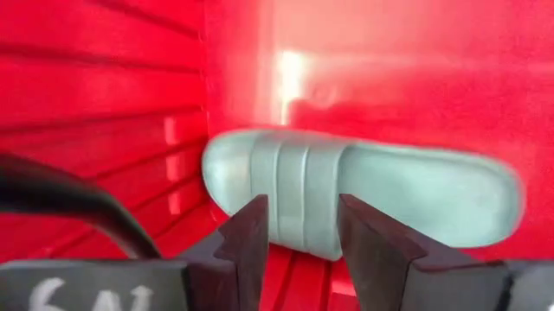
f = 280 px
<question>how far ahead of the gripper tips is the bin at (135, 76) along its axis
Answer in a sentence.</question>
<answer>Measured along the approach axis, the fingertips are short of the bin at (135, 76) by 9.3cm.</answer>
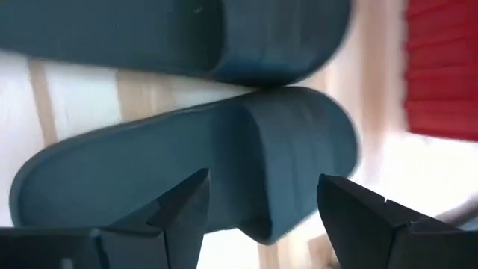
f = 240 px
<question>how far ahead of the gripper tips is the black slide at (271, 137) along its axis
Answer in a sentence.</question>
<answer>Measured along the approach axis, the fingertips are short of the black slide at (271, 137) by 3.8cm.</answer>
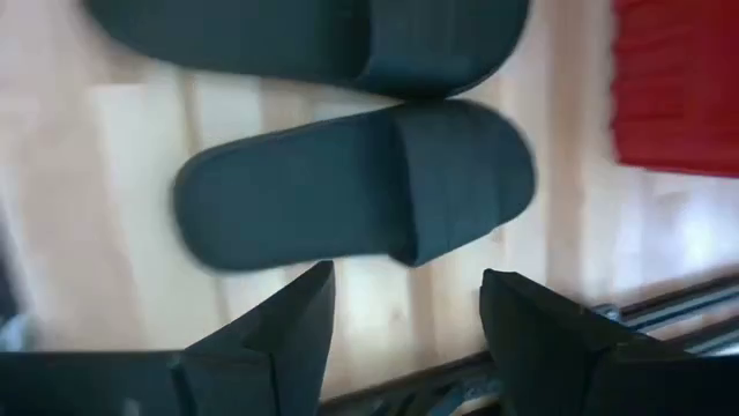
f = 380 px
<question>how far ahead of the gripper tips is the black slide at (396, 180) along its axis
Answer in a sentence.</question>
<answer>Measured along the approach axis, the fingertips are short of the black slide at (396, 180) by 11.6cm.</answer>
